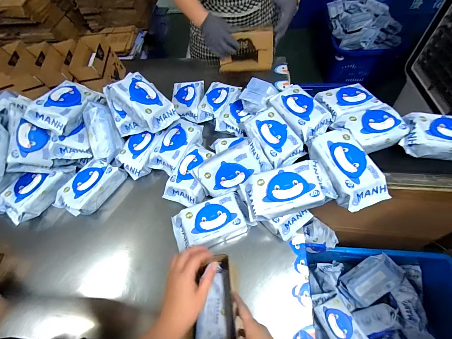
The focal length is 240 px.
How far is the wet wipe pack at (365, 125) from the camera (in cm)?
64.0
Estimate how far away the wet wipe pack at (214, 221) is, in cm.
65.9
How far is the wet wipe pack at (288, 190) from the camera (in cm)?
60.5
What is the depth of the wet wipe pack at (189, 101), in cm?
88.9
